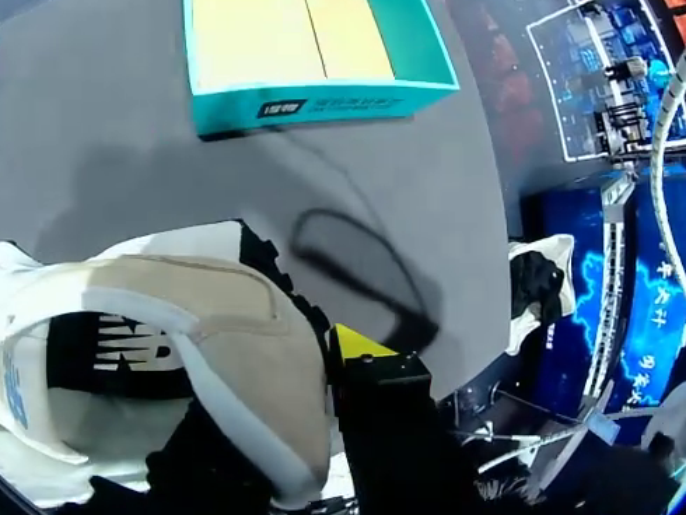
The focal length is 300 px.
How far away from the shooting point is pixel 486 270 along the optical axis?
24.65 inches

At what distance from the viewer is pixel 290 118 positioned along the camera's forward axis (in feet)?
1.237

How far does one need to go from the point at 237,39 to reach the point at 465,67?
0.531 metres

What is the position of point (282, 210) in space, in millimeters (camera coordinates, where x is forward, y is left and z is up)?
(413, 86, 66)

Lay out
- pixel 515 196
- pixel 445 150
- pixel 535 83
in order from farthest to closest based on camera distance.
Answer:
1. pixel 535 83
2. pixel 515 196
3. pixel 445 150

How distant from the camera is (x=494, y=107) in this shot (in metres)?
1.783

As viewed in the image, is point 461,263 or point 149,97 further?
point 461,263

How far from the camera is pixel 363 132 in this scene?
458 millimetres

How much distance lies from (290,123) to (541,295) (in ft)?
4.836

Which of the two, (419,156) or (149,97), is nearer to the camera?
(149,97)

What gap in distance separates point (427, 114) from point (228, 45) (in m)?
0.385

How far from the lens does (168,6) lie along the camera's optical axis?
0.286 meters

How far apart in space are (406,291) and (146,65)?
571mm

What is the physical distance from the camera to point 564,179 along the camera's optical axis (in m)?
2.388

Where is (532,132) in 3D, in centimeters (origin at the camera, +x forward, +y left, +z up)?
(204.7, -170.2, 101.3)

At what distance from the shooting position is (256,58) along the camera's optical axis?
14.26 inches

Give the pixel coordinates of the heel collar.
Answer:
(237, 319)

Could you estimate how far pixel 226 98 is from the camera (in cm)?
25.6
